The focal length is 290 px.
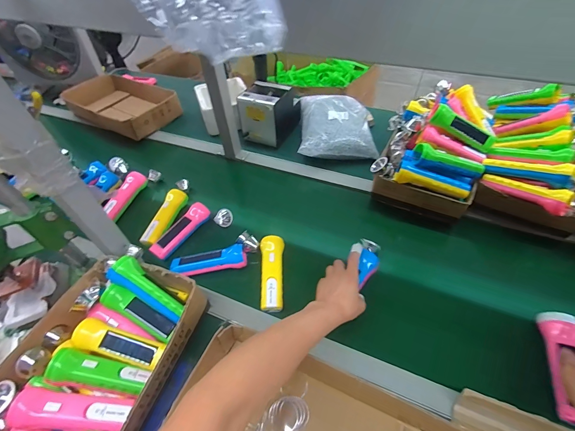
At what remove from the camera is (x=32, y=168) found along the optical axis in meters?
0.41

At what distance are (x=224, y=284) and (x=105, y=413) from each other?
0.974 feet

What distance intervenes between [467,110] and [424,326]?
561 mm

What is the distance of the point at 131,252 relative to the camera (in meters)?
0.57

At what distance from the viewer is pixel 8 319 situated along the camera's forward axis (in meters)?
0.54

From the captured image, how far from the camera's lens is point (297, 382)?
18.79 inches

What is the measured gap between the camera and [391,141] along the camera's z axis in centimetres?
77.3

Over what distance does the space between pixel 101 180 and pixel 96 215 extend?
0.35m

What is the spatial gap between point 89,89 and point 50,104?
180mm

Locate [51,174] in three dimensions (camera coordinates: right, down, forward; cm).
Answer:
(-34.5, -6.0, 42.6)

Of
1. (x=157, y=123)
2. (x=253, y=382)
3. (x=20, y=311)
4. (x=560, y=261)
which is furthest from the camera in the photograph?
(x=157, y=123)

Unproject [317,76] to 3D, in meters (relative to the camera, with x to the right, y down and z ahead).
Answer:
(0.151, -0.700, 1.475)

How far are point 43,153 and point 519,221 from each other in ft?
3.03

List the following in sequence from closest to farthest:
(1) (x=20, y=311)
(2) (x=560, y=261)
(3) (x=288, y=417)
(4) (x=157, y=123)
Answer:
(3) (x=288, y=417), (1) (x=20, y=311), (2) (x=560, y=261), (4) (x=157, y=123)

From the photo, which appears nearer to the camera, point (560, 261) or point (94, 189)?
point (94, 189)

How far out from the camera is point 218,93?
743mm

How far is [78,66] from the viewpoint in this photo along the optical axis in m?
1.17

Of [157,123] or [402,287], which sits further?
[157,123]

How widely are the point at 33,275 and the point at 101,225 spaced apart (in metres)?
0.20

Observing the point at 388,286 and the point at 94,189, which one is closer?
the point at 94,189

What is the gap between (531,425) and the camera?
1.320 feet

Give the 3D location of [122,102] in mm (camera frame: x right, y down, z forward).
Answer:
(-662, -455, 1170)

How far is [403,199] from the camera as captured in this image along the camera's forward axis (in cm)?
70.5
